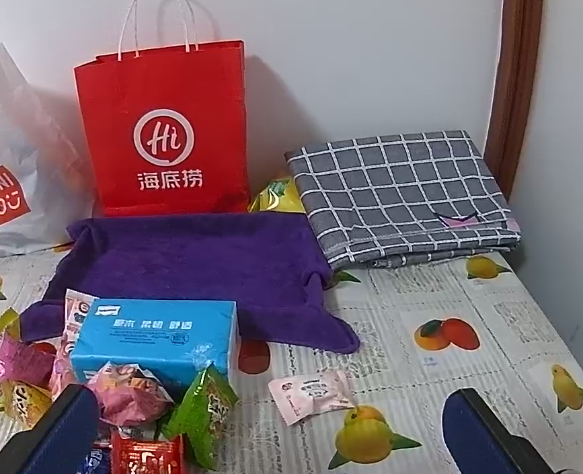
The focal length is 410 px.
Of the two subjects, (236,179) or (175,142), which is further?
(236,179)

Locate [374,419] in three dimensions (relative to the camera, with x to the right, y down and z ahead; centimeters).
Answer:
(7.9, 16.8, 35.4)

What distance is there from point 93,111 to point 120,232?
0.613ft

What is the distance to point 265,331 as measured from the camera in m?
0.431

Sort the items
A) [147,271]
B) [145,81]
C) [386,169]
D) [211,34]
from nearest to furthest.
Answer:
[145,81]
[147,271]
[211,34]
[386,169]

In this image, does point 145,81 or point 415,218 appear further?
point 415,218

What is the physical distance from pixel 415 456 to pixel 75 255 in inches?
19.01

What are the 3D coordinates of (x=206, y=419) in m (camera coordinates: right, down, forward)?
(-0.067, 0.144, 0.302)

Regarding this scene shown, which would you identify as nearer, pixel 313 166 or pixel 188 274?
pixel 188 274

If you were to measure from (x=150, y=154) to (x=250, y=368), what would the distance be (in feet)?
1.073

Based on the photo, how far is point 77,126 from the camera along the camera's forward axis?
614 millimetres

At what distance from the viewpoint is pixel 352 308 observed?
48.3 centimetres

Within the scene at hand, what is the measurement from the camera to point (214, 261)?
55.1 centimetres

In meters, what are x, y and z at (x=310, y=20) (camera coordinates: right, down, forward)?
(0.032, -0.339, 0.584)

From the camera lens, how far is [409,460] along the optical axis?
313 millimetres

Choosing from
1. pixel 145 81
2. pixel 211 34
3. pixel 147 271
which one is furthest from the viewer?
pixel 211 34

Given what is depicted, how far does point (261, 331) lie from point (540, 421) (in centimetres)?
31.3

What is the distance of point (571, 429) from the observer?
319mm

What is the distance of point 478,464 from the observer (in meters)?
0.081

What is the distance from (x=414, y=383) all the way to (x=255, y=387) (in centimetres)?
16.1

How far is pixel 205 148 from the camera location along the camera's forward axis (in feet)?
1.818

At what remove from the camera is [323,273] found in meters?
0.482

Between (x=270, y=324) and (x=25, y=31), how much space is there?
0.598 m
